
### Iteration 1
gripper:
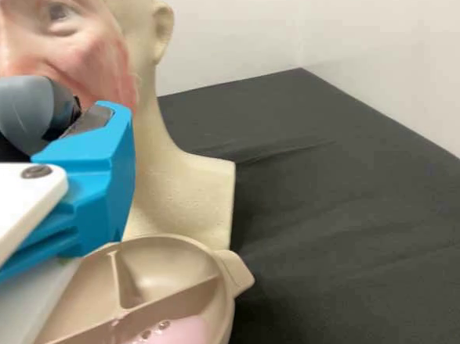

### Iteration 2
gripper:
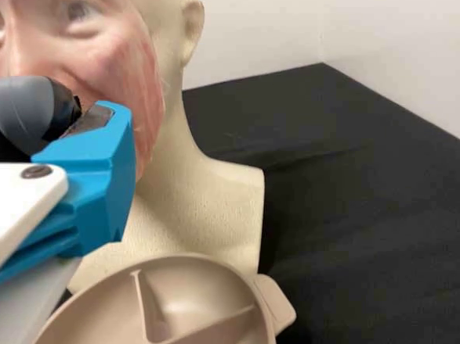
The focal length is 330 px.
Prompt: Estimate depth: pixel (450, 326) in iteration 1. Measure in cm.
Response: Around 24.9 centimetres

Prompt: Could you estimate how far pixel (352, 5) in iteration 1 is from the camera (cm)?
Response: Around 64.5 centimetres

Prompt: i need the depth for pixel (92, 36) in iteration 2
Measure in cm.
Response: Around 19.7 centimetres

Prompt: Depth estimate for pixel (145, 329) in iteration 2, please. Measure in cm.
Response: Around 25.9 centimetres

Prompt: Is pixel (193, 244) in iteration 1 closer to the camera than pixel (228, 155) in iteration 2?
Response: Yes

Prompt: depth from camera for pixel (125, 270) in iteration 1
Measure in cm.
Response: Around 32.8 centimetres

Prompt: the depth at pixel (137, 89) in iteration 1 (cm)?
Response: Around 29.0 centimetres

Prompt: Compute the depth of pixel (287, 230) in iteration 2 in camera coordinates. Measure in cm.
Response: Around 37.8 centimetres

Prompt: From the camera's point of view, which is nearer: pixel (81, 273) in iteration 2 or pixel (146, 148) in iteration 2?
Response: Pixel (146, 148) in iteration 2

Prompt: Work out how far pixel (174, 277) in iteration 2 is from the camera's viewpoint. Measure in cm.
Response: Around 30.7 centimetres

